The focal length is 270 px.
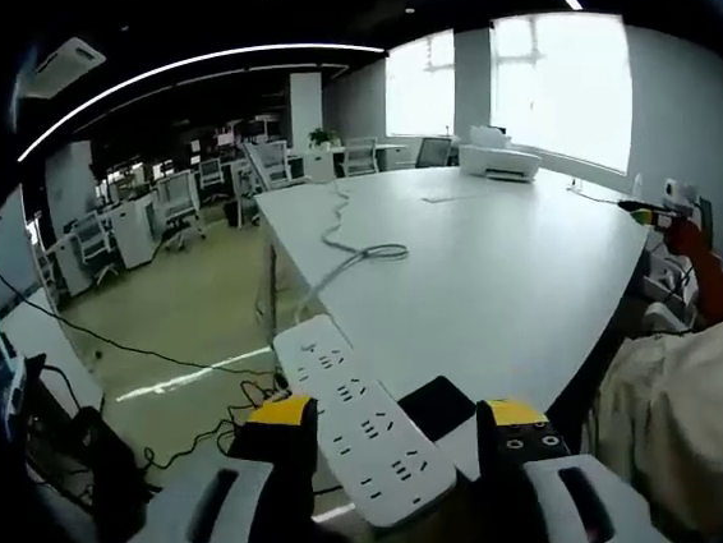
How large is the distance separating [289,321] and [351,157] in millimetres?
2529

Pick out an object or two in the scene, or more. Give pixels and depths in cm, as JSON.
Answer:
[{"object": "white power strip", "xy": [364, 428], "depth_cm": 18.3}, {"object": "white table", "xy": [502, 277], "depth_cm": 37.6}, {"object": "white printer", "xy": [500, 161], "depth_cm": 118.1}]

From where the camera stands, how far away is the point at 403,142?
4211mm

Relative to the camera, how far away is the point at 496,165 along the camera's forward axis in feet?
3.931

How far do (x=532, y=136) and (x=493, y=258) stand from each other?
2.966 metres

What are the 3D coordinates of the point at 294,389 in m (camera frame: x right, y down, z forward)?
(-0.064, 0.107, 0.225)

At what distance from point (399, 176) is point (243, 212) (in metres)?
3.044

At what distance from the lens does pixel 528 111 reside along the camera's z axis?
2.239 m

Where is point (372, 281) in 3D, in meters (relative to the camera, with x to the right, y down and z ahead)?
(0.016, 0.015, 0.396)

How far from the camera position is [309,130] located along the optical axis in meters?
5.126

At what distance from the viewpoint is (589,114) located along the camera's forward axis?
1640mm

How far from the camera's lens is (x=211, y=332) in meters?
1.466

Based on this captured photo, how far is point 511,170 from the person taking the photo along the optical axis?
119.1 centimetres

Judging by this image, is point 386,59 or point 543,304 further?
point 386,59

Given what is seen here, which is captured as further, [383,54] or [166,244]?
[383,54]

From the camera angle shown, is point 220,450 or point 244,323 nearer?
point 220,450

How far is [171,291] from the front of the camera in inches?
76.52

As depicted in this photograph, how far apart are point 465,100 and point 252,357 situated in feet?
12.118
